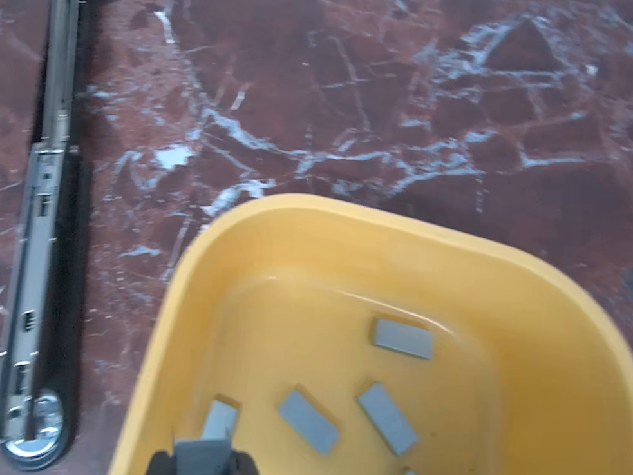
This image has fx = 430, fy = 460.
depth reading for the surface at (290, 334): 22.2 cm
the surface at (315, 0) depth value: 29.4 cm
measured depth of the surface at (519, 217): 27.1 cm
sensor-to-surface at (290, 79) distance: 27.2 cm
the surface at (228, 352) z distance from camera: 21.3 cm
the surface at (386, 47) depth from viewpoint: 29.1 cm
camera-to-surface at (149, 123) distance: 24.6 cm
